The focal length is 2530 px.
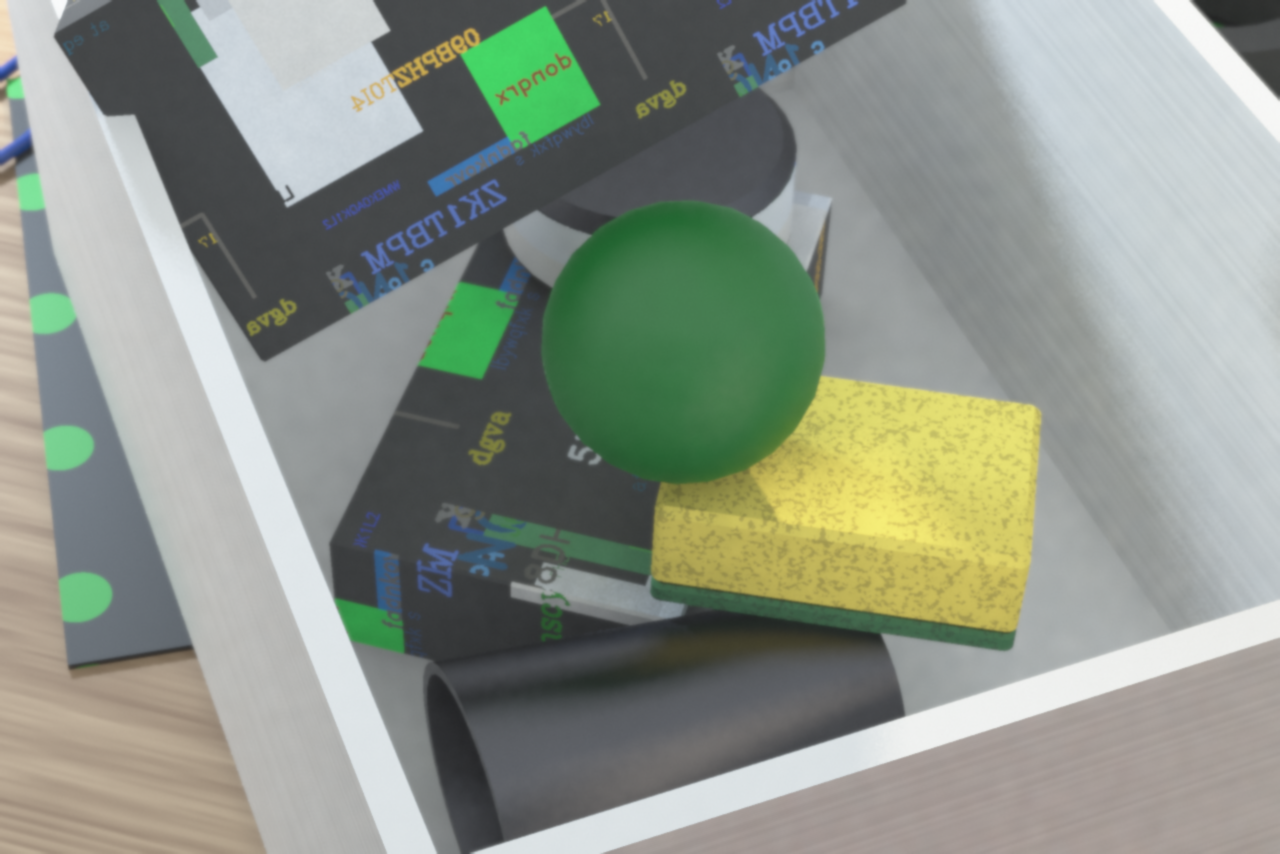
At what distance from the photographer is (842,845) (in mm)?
472

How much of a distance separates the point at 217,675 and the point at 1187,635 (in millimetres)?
271

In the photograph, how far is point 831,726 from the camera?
0.609 metres

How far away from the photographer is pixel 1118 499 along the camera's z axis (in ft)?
2.322

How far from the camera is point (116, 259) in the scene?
0.620 metres

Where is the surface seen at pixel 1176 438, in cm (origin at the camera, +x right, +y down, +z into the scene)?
(14.1, 0.3, 66.7)

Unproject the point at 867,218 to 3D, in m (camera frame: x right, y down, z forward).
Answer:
(0.073, -0.067, 0.815)

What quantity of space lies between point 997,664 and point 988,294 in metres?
0.123

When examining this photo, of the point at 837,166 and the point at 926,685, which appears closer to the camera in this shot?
the point at 926,685

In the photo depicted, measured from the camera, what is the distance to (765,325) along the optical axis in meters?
0.567

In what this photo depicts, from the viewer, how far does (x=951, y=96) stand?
2.439ft

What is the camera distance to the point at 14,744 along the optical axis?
66.8 cm

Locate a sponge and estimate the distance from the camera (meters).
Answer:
[867, 519], 0.602 meters

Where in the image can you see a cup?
(640,714)

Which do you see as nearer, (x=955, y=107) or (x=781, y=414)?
(x=781, y=414)

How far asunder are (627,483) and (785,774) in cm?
22.8

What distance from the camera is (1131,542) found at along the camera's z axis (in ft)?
2.319

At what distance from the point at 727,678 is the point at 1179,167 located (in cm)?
17.0

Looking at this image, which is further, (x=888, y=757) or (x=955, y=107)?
(x=955, y=107)
